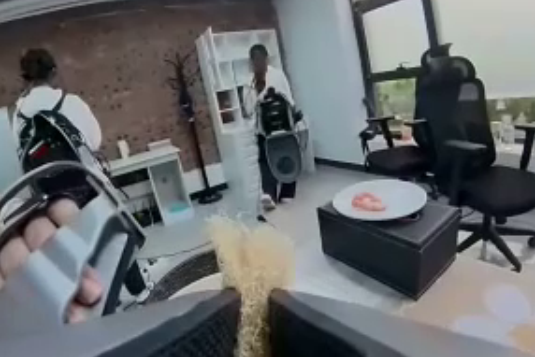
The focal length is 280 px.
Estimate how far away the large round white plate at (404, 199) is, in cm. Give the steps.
True size ≈ 15.3 cm
Edges: (333, 199), (425, 199)
Apparent size = 425 − 333 = 92 px
Depth = focal length × true size ÷ apparent size = 280 × 15.3 ÷ 92 = 46.6 cm
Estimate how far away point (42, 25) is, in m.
2.47
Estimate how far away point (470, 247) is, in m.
1.45
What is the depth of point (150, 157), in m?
2.71
